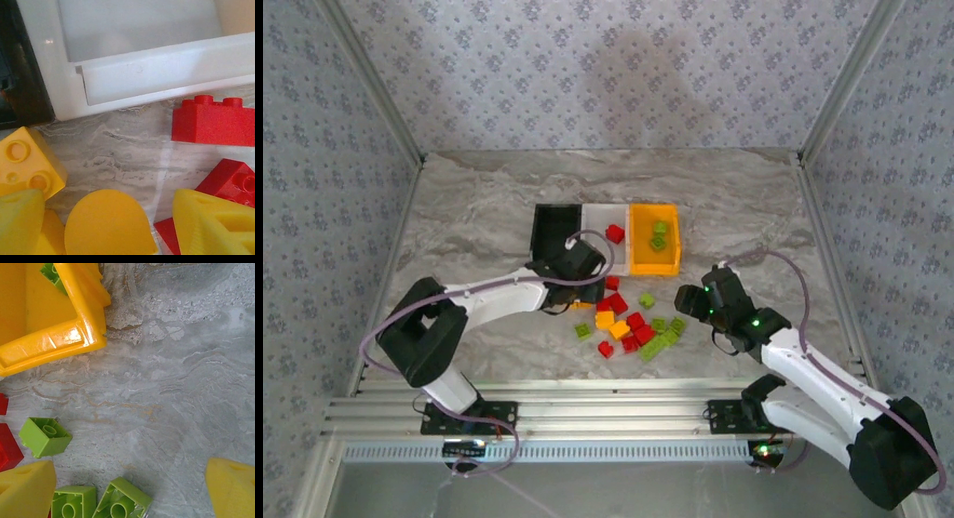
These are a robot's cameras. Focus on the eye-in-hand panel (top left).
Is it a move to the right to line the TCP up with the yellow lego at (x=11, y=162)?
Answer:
No.
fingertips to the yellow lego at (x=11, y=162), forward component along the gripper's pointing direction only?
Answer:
0.9 centimeters.
